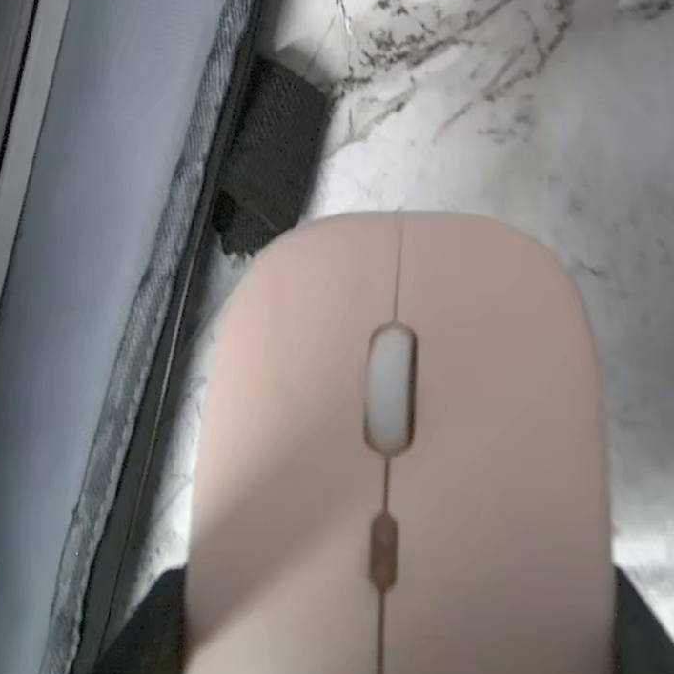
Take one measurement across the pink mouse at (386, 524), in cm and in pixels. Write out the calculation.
True size ≈ 5.3 cm
Edges: (191, 524), (610, 524)
Size in the image = 610 - 191 = 419 px
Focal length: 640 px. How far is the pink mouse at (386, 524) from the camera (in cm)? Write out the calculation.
Distance from the camera = focal length × true size / size in the image = 640 × 5.3 / 419 = 8.1 cm
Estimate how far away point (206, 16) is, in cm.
15.7
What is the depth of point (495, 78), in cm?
15.2
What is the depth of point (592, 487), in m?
0.082
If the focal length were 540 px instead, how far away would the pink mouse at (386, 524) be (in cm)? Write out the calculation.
Distance from the camera = focal length × true size / size in the image = 540 × 5.3 / 419 = 6.8 cm
